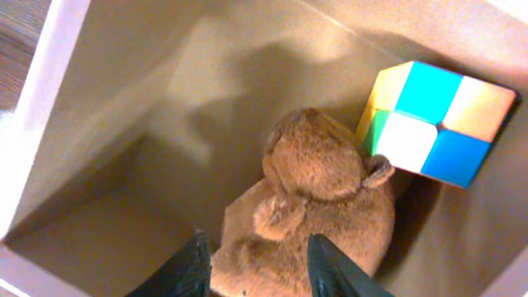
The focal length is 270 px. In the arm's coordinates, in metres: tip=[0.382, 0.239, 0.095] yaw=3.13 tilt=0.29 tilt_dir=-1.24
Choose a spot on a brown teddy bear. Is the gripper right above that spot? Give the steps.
Brown teddy bear: pixel (323, 193)
Spot straight below the gripper: (267, 215)
Error right in the image ~ 0.026 m
Error up in the image ~ 0.009 m
Image right, in the arm's axes = (cos(yaw), sin(yaw)) = (cos(3.13), sin(3.13)) = (-1.000, 0.012)
Image up, in the arm's axes = (-sin(yaw), cos(yaw)) = (-0.012, -1.000)
Move = error right * image right + error up * image up = 0.026 * (-1.000, 0.012) + 0.009 * (-0.012, -1.000) = (-0.026, -0.009) m
New position = tip + move = (0.382, 0.239) + (-0.026, -0.009) = (0.356, 0.230) m
Distance to move = sqrt((-0.026)**2 + (-0.009)**2) = 0.028 m
Lined up (within 0.02 m)? 0.028 >= 0.02, so no
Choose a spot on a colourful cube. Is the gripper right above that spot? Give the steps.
Colourful cube: pixel (433, 116)
Spot straight below the gripper: (267, 215)
Error right in the image ~ 0.077 m
Error up in the image ~ 0.045 m
Image right, in the arm's axes = (cos(yaw), sin(yaw)) = (cos(3.13), sin(3.13)) = (-1.000, 0.012)
Image up, in the arm's axes = (-sin(yaw), cos(yaw)) = (-0.012, -1.000)
Move = error right * image right + error up * image up = 0.077 * (-1.000, 0.012) + 0.045 * (-0.012, -1.000) = (-0.078, -0.044) m
New position = tip + move = (0.382, 0.239) + (-0.078, -0.044) = (0.304, 0.195) m
Distance to move = sqrt((-0.078)**2 + (-0.044)**2) = 0.090 m
Lined up (within 0.02 m)? 0.090 >= 0.02, so no
